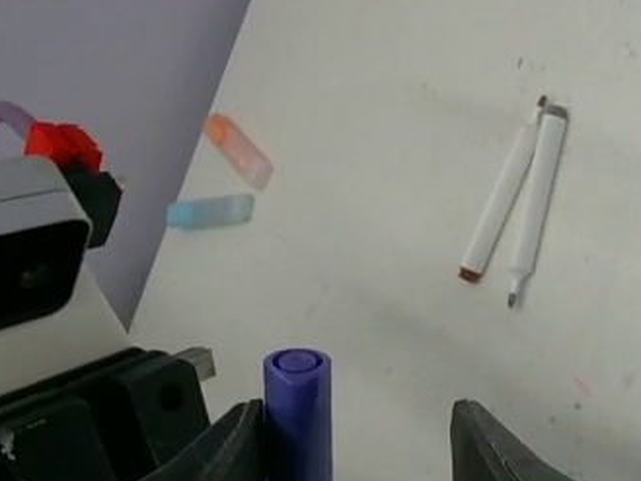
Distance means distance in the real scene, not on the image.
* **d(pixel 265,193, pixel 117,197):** 41.5 cm
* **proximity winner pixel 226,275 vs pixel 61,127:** Pixel 61,127
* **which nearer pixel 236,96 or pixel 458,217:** Pixel 458,217
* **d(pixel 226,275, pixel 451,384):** 26.9 cm
